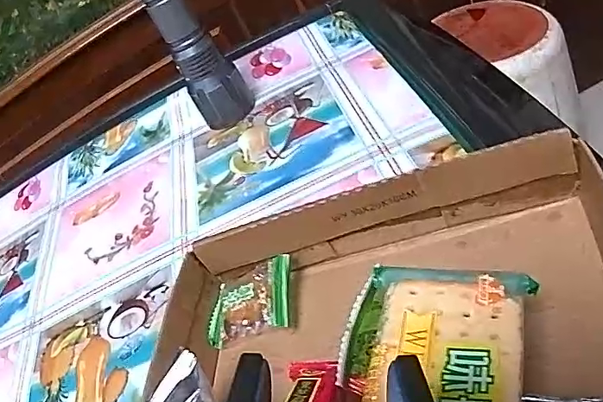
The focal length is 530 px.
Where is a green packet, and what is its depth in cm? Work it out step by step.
Position in the image: (252, 304)
Opposite edges: (241, 276), (259, 332)
Size in the image = √((259 - 241)² + (332 - 276)²) = 59 px
True size ≈ 2.9 cm
Distance from the camera = focal length · true size / size in the image = 530 · 2.9 / 59 = 26.1 cm
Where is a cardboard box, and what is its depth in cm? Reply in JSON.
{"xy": [536, 207], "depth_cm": 24.0}
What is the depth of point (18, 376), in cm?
32.6
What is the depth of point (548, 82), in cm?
77.7
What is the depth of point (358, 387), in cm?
18.6
